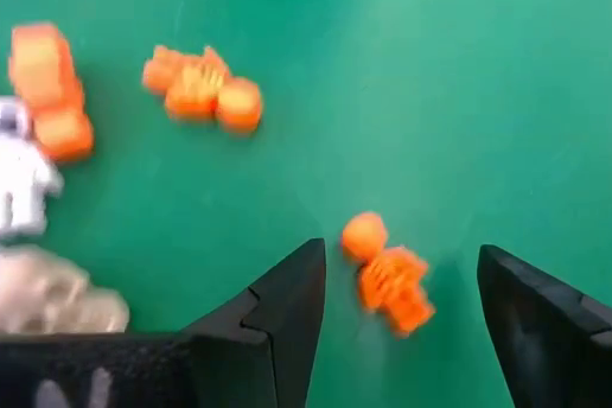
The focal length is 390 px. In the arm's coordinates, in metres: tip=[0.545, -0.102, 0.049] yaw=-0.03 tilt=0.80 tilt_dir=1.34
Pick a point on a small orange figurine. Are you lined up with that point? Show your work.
Small orange figurine: at (387, 276)
Spot straight below the gripper: (394, 266)
Offset right in the picture ≈ -0.002 m
Offset up in the picture ≈ -0.003 m
Picture right, in the arm's axes = (cos(yaw), sin(yaw)) = (cos(-0.03), sin(-0.03)) = (1.000, -0.030)
Picture up, in the arm's axes = (-sin(yaw), cos(yaw)) = (0.030, 1.000)
Move = offset right × picture right + offset up × picture up = -0.002 × (1.000, -0.030) + (-0.003) × (0.030, 1.000) = (-0.002, -0.003) m
Target = tip + move = (0.545, -0.102) + (-0.002, -0.003) = (0.543, -0.105) m
Distance to move = √((-0.002)² + (-0.003)²) = 0.004 m
Lined up (within 0.02 m)? 0.004 < 0.02, so yes
